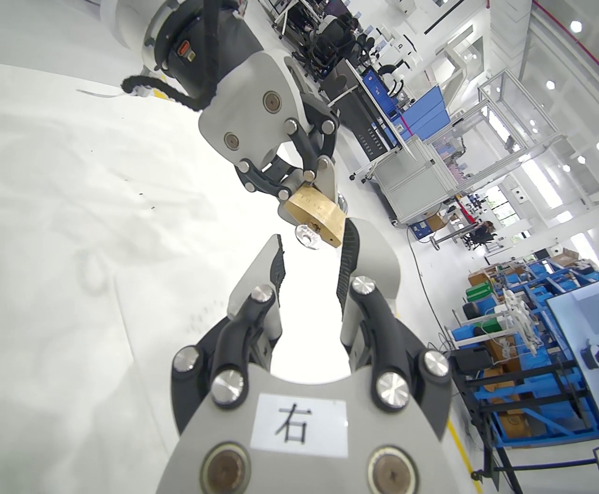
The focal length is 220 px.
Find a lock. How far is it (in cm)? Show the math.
Location: (318, 213)
Opposite edges: (310, 228), (330, 199)
Span in pixels = √((330 - 310)² + (228 - 199)²) = 35 px
True span ≈ 2.5 cm
Depth = focal length · true span / span in pixels = 220 · 2.5 / 35 = 15.7 cm
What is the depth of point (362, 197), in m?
2.716
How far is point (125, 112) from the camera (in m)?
0.318
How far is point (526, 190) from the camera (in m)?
4.661
